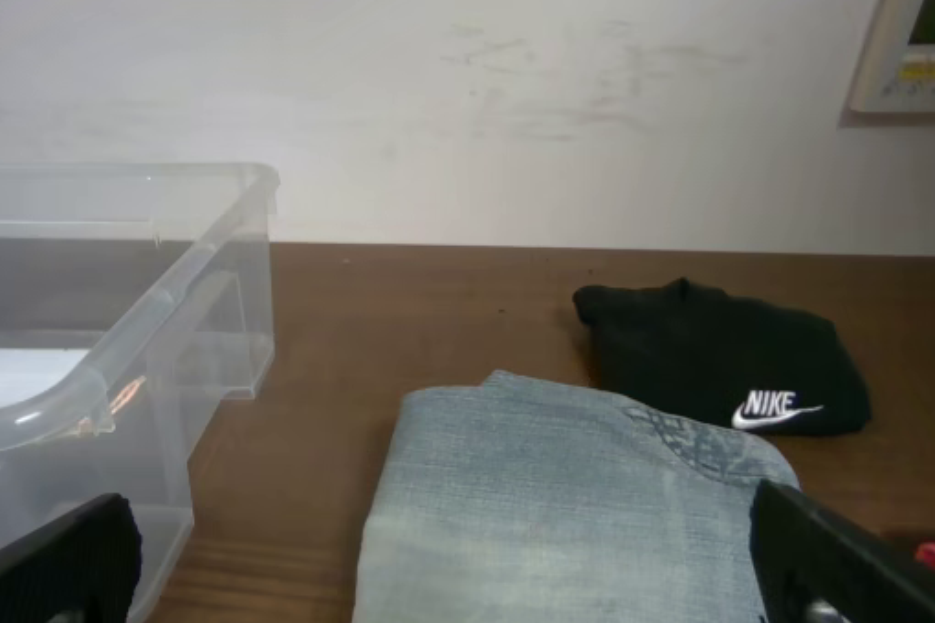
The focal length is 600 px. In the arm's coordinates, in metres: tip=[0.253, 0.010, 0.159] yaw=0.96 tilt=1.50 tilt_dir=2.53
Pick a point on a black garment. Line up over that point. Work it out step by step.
Black garment: pixel (737, 363)
Going straight down, the gripper lands: below the image
Error right in the image ≈ 0.201 m
Error up in the image ≈ 0.255 m
Image right, in the arm's axes = (cos(yaw), sin(yaw)) = (cos(0.96), sin(0.96)) = (0.574, 0.819)
Image up, in the arm's axes = (-sin(yaw), cos(yaw)) = (-0.819, 0.574)
Move = error right * image right + error up * image up = 0.201 * (0.574, 0.819) + 0.255 * (-0.819, 0.574) = (-0.093, 0.311) m
Goal = tip + move = (0.253, 0.010) + (-0.093, 0.311) = (0.160, 0.321) m
Length of the move = sqrt((-0.093)^2 + 0.311^2) = 0.325 m
Lined up before the move (within 0.02 m)? 0.325 >= 0.02, so no
